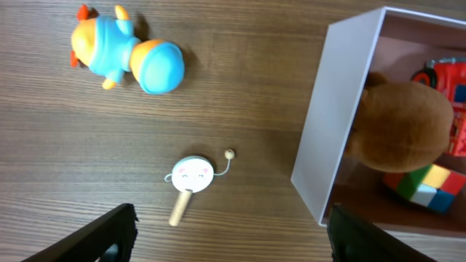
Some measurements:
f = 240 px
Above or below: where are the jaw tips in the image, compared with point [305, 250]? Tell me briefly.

The jaw tips appear above point [305, 250] in the image.

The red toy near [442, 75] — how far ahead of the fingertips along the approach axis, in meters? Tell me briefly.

Roughly 0.174 m ahead of the tips.

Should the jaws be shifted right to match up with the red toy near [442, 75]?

yep

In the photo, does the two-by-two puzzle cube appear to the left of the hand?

nope

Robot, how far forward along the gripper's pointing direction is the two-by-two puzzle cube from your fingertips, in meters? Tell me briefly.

It's 0.140 m.

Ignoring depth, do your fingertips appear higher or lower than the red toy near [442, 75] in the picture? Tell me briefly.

The fingertips are lower in the picture.

